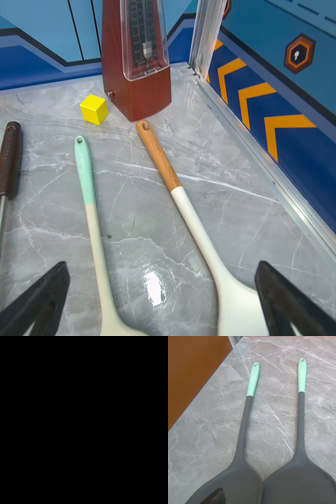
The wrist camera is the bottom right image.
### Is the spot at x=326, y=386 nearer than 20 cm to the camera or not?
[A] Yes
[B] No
B

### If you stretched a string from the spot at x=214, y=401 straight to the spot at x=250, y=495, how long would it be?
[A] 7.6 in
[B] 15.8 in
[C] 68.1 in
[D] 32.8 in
A

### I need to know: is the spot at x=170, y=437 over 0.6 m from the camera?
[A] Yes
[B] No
B

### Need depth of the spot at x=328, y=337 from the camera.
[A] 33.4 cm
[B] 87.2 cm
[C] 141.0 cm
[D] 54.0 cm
A

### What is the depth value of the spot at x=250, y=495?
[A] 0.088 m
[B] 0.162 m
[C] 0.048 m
B

